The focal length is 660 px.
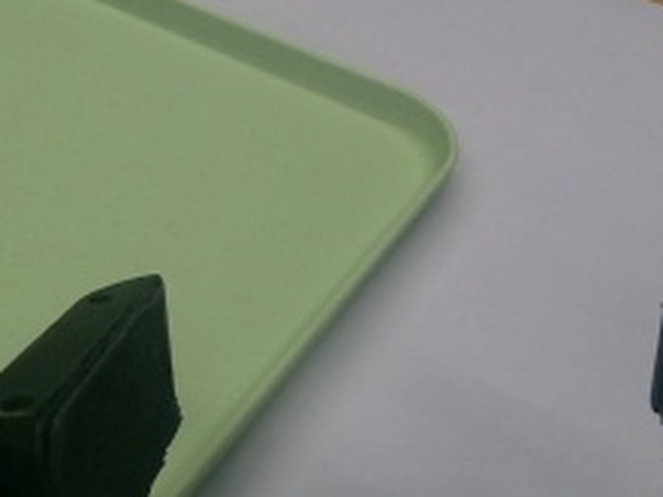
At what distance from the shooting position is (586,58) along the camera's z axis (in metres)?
0.31

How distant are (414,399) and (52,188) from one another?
0.13 m

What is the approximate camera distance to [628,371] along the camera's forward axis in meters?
0.18

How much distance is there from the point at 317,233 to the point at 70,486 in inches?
5.53

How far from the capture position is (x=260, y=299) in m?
0.18

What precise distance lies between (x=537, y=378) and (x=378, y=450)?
0.05 m

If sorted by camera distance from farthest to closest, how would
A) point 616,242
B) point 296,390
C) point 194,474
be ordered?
point 616,242 > point 296,390 > point 194,474

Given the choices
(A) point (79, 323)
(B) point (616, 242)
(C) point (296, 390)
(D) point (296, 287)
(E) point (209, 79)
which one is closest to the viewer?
(A) point (79, 323)

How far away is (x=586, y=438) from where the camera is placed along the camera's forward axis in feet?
0.53

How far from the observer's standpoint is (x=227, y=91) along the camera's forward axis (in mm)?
251

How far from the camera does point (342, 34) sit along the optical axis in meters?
0.30

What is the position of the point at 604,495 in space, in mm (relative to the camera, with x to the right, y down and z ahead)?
(65, 59, 151)

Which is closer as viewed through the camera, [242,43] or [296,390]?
[296,390]

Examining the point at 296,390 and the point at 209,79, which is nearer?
the point at 296,390

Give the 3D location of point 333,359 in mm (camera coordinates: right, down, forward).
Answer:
(1, 29, 171)

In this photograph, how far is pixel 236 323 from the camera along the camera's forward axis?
17.4cm

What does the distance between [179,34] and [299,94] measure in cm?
6.3

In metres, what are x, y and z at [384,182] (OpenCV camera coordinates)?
(0.018, -0.022, 0.223)

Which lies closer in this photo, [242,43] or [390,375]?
[390,375]

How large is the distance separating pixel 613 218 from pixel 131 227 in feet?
0.53

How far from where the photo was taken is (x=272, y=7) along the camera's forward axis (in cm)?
31.0

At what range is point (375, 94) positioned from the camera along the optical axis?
9.67 inches
